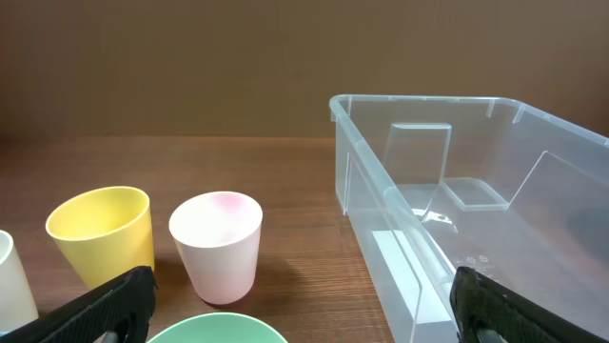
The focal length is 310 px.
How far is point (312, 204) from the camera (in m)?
0.43
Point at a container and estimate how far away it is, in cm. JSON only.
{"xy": [472, 175], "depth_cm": 49.2}
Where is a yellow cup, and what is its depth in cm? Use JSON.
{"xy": [98, 224], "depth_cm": 29.6}
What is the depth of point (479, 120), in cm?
45.0
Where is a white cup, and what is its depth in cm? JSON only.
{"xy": [216, 220], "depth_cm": 30.2}
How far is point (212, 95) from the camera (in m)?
0.57
